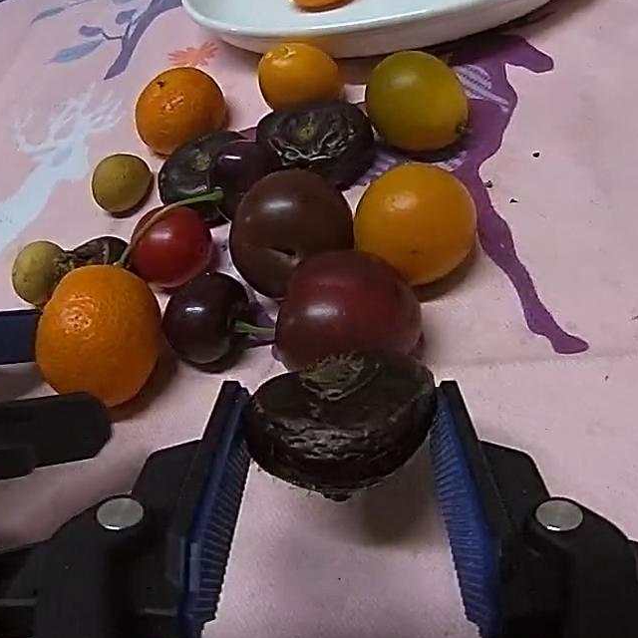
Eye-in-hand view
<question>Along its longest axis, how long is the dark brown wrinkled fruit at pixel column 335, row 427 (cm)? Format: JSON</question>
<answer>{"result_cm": 3.6}</answer>
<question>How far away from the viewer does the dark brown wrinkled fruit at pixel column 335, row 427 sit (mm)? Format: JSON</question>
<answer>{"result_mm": 102}</answer>
